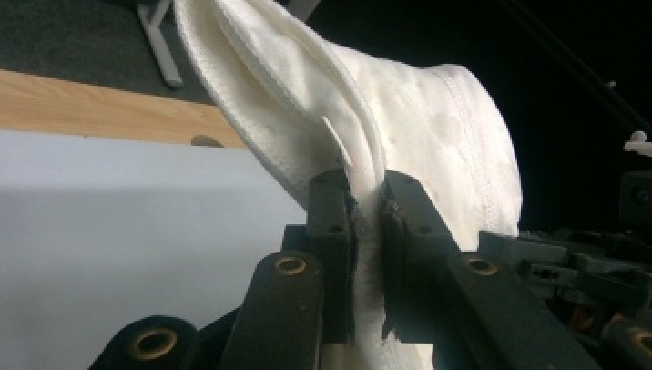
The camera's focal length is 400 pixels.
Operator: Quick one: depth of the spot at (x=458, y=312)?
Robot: 65 mm
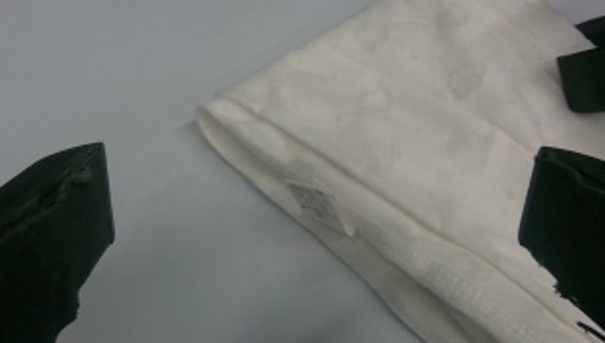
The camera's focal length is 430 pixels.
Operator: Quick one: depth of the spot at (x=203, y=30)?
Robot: 224 mm
